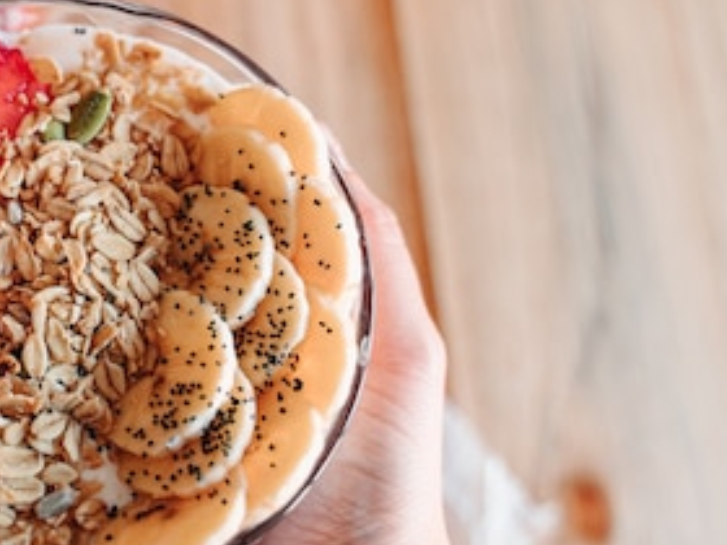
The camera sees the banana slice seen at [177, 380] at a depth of 493 millimetres.
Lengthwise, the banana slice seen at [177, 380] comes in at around 34 millimetres.
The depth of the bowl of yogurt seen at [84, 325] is 498 millimetres.
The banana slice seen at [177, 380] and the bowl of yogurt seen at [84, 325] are 23 millimetres apart.
